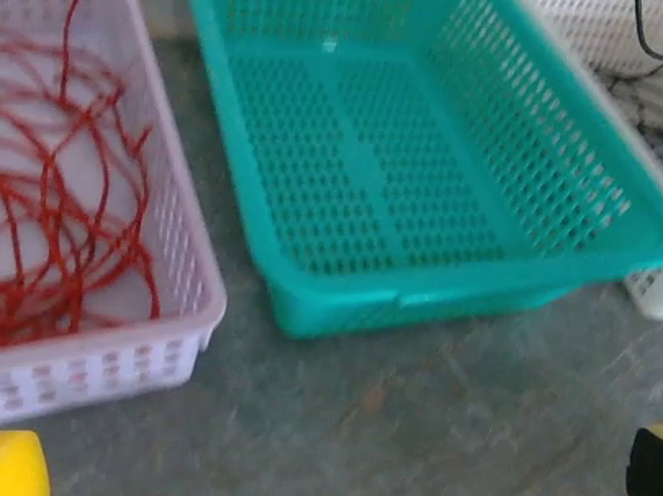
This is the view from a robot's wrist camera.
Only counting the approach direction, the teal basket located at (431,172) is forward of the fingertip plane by 0.407 m.
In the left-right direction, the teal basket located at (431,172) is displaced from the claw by 0.078 m to the right.
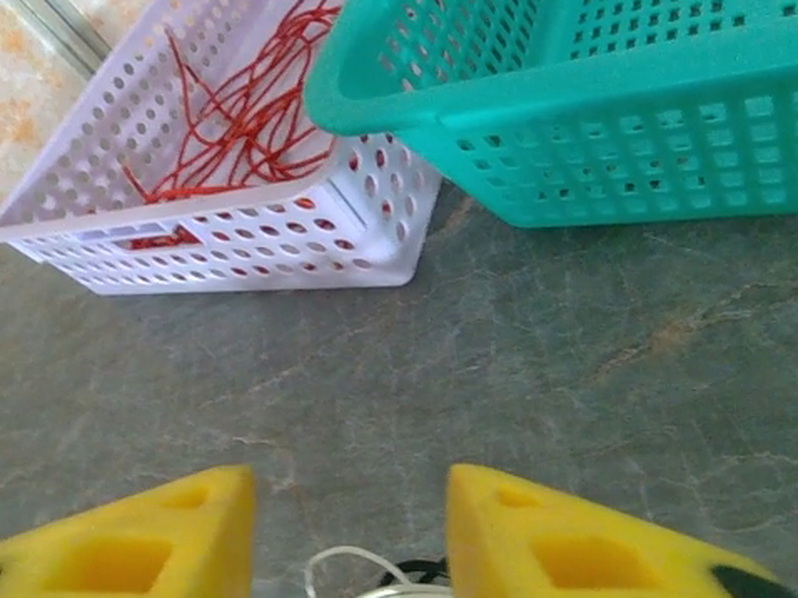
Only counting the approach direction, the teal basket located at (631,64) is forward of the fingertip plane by 0.090 m.
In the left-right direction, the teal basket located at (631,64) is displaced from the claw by 0.066 m to the right.
